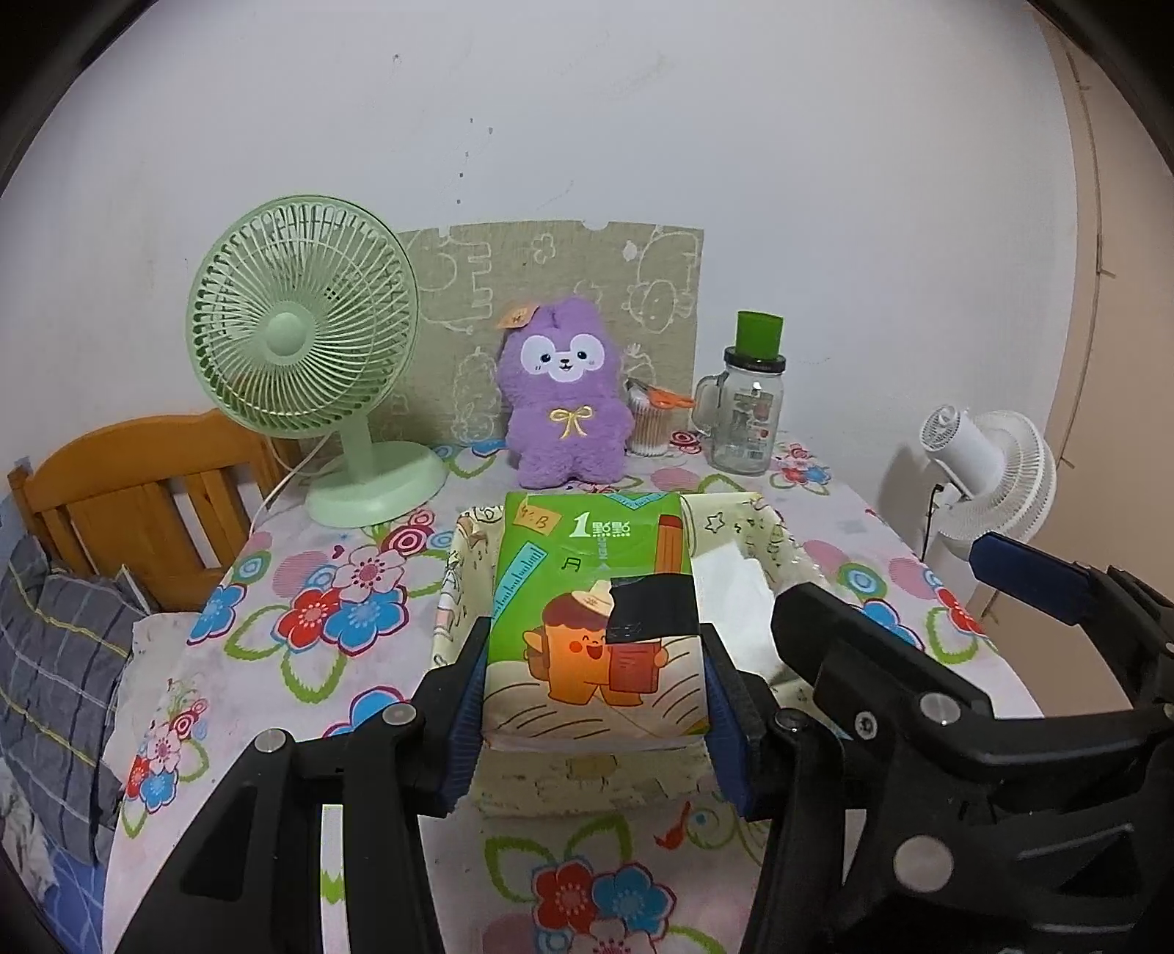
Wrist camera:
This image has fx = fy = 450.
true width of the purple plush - 0.120 m
